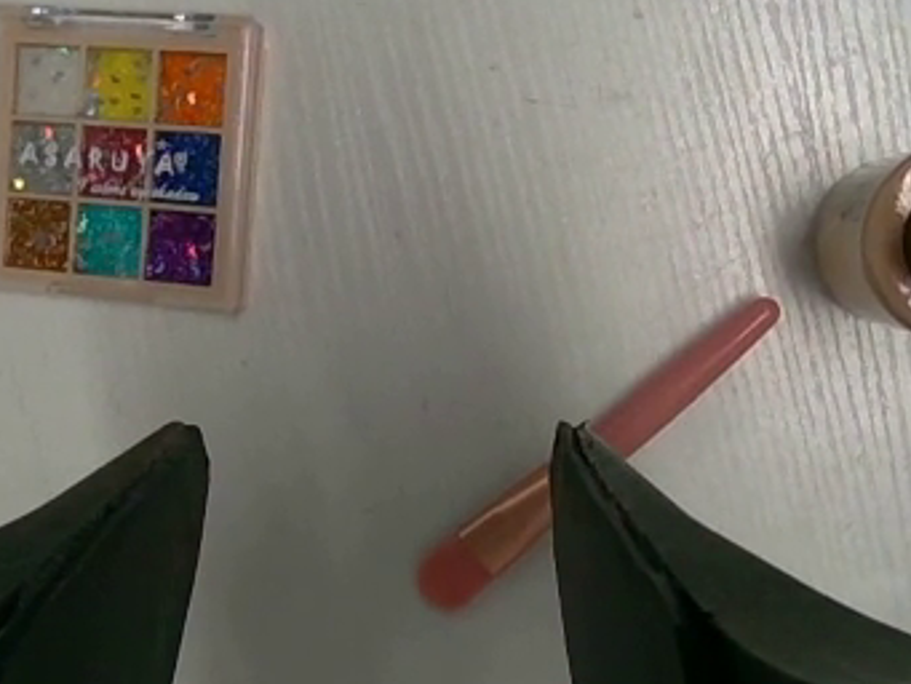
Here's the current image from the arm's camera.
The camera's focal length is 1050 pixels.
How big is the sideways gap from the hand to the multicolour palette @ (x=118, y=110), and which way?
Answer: Left by 2.7 in.
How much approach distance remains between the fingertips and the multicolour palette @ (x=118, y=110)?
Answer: 4.9 in.
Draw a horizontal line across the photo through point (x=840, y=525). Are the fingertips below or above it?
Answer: Above.
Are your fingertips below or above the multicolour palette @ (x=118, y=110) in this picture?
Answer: Below.
